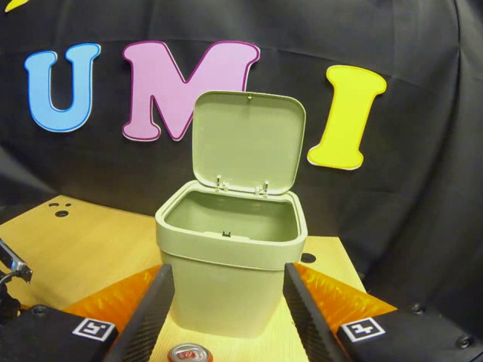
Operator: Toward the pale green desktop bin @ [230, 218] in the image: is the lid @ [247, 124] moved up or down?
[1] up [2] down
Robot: [2] down
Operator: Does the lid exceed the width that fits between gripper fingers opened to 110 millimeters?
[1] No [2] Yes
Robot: [2] Yes
